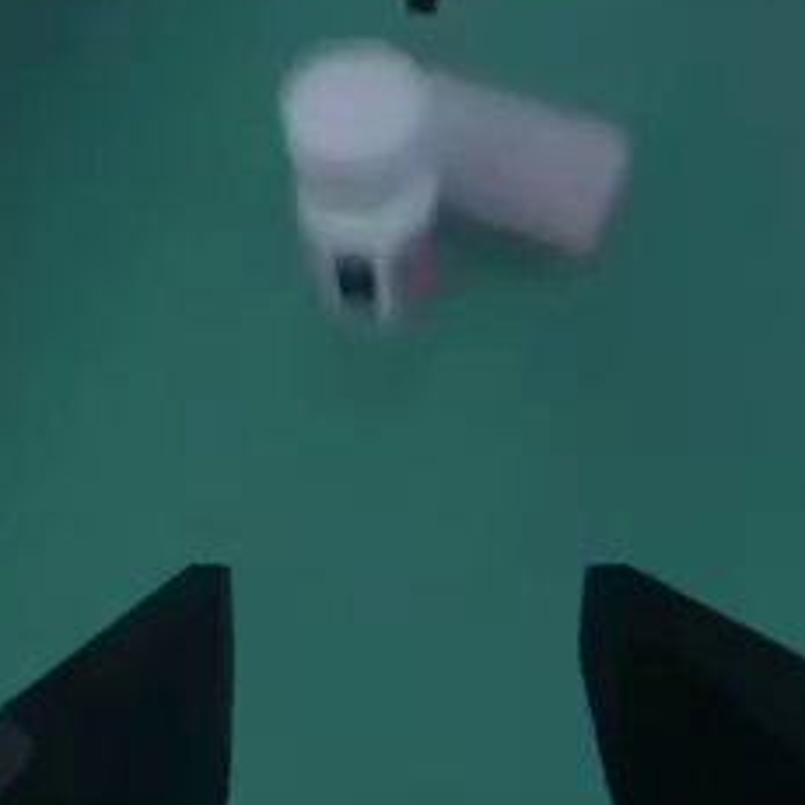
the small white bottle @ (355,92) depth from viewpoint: 26.2 centimeters
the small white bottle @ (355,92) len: 7.4 centimeters
